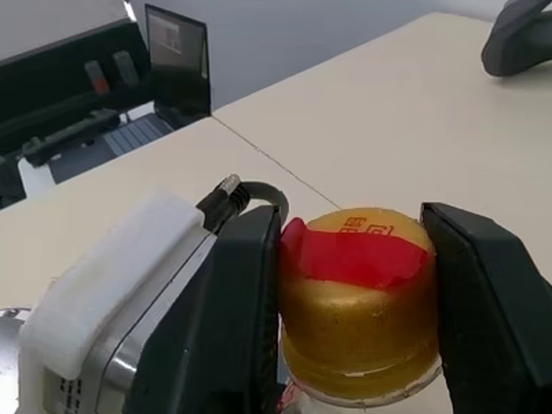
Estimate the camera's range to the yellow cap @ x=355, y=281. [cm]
Close to 8.1 cm.
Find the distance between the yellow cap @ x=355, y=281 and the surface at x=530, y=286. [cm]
~2.4 cm
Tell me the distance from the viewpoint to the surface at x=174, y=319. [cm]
Somewhere near 6.9 cm.
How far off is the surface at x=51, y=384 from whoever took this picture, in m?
Close to 0.113 m.
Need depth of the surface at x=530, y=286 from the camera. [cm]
6.8 cm or so.
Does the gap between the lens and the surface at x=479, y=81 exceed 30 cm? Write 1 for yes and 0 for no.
1
